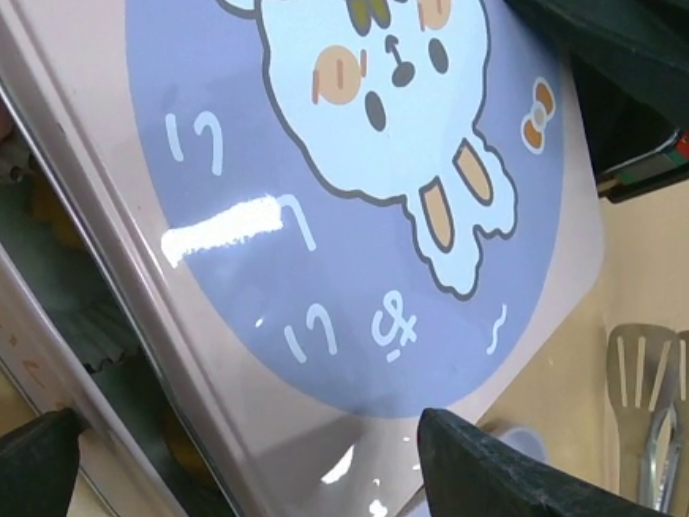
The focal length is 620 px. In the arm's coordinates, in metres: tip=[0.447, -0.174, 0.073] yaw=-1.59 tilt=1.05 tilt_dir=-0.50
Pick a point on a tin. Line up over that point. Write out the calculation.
Tin: pixel (0, 301)
Going straight down, the gripper lands at: (248, 419)
Gap right in the picture ~ -0.053 m
Gap up in the picture ~ 0.027 m
Picture right, in the arm's axes = (cos(yaw), sin(yaw)) = (cos(-1.59), sin(-1.59)) = (-0.019, -1.000)
Picture up, in the arm's axes = (-sin(yaw), cos(yaw)) = (1.000, -0.019)
Move = gap right * picture right + gap up * picture up = -0.053 * (-0.019, -1.000) + 0.027 * (1.000, -0.019) = (0.028, 0.052) m
Goal = tip + move = (0.447, -0.174) + (0.028, 0.052) = (0.475, -0.122) m
Length of the move = sqrt(0.028**2 + 0.052**2) = 0.059 m
Lined up to begin with (within 0.02 m)? 0.059 >= 0.02, so no
